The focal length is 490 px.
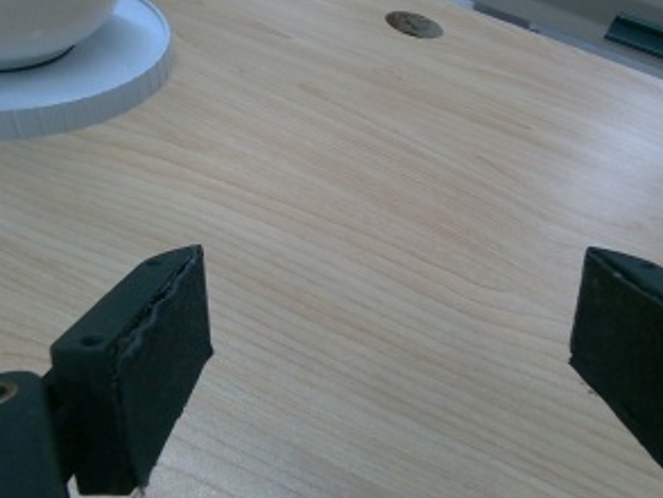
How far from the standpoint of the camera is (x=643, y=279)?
0.262ft

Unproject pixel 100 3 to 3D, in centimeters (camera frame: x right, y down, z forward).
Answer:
(-10.5, -11.2, 22.5)

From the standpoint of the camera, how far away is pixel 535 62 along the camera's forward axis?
1.288 feet

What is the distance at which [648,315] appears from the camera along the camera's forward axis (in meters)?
0.077

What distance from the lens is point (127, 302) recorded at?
0.246ft

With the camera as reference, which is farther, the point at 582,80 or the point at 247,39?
the point at 582,80

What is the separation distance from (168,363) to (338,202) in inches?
6.35

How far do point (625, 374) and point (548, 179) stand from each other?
8.57 inches

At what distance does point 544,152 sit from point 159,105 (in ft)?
0.740

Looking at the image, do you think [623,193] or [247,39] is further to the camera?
[247,39]

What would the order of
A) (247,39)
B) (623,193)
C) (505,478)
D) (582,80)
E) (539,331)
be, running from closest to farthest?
(505,478) → (539,331) → (623,193) → (247,39) → (582,80)

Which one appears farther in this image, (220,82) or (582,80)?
(582,80)

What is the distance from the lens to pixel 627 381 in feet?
0.272

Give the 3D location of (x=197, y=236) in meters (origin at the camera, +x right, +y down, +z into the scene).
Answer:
(-0.055, -0.005, 0.204)

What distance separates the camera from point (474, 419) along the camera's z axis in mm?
170

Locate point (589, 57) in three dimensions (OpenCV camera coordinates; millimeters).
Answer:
(229, -170, 424)

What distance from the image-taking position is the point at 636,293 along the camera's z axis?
0.080 meters

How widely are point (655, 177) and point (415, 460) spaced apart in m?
0.256

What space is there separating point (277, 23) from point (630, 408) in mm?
343

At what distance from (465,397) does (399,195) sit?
0.350 ft

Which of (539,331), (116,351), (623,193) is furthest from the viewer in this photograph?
(623,193)

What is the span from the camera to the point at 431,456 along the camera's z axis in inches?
6.25

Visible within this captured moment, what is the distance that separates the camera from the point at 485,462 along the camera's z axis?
160 millimetres
